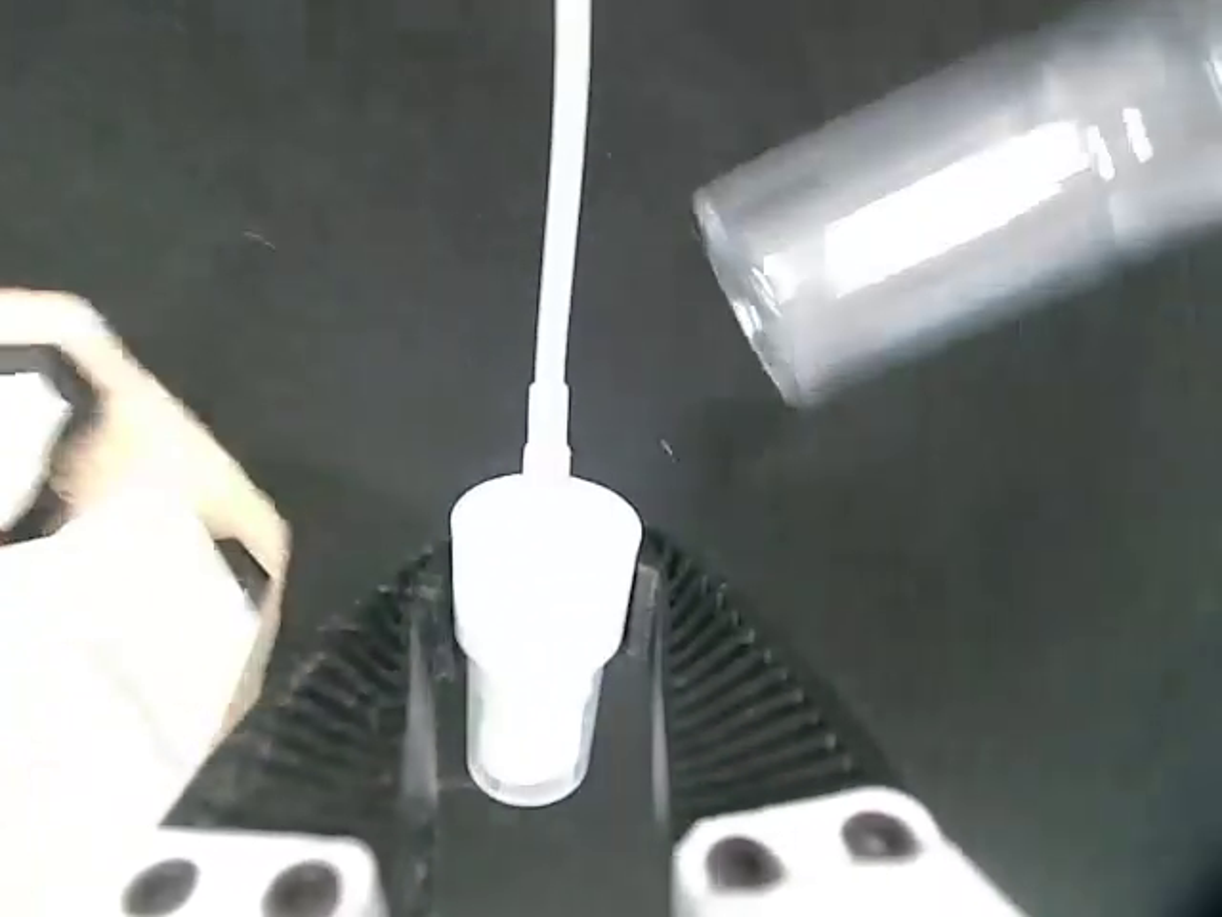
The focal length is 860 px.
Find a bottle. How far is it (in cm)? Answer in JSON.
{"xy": [957, 203], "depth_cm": 19.0}
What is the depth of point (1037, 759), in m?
0.26
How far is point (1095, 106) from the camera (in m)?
0.18
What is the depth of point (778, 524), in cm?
22.2
